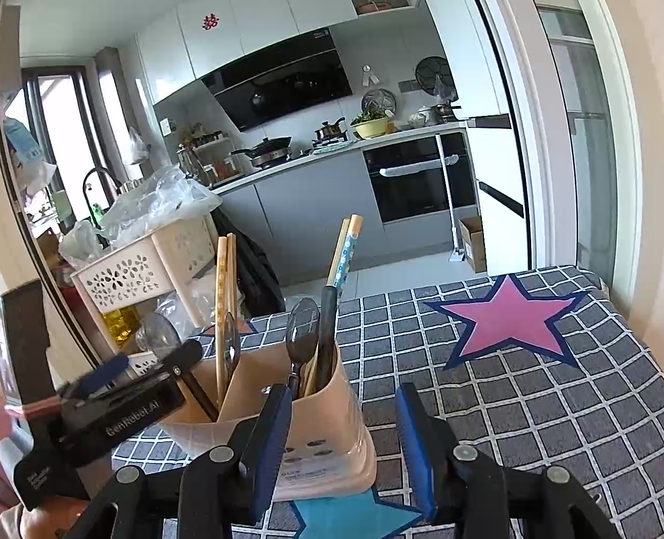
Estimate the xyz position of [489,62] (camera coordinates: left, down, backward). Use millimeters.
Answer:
(-449, -633, -726)

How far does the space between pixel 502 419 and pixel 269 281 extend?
2.479 feet

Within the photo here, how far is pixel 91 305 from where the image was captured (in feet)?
2.406

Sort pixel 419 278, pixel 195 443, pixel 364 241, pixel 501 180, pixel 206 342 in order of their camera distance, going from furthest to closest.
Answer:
pixel 364 241, pixel 419 278, pixel 501 180, pixel 206 342, pixel 195 443

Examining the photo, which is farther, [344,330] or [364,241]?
[364,241]

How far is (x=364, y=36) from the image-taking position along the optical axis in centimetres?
189.3

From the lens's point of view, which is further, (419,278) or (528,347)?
(419,278)

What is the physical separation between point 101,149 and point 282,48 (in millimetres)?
1451

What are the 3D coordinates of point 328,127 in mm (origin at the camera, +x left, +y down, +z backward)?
(28, -938, -1975)

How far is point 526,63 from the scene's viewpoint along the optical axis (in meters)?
0.333

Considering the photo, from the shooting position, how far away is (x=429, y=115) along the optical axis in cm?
192.8

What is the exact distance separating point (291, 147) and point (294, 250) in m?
0.795

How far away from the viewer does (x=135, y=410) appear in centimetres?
13.2

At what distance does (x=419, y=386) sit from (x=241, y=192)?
1854mm

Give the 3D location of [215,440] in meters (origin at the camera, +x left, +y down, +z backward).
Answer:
(0.087, 0.122, -0.201)

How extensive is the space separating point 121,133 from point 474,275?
2511 millimetres

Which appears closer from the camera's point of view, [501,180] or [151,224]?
[151,224]

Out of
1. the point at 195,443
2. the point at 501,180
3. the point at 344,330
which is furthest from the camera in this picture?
the point at 501,180

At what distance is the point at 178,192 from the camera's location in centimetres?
68.0

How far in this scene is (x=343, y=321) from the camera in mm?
507

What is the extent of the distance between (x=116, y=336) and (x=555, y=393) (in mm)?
1152

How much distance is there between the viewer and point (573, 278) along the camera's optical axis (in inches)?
15.84

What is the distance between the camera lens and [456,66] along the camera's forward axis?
104.1cm
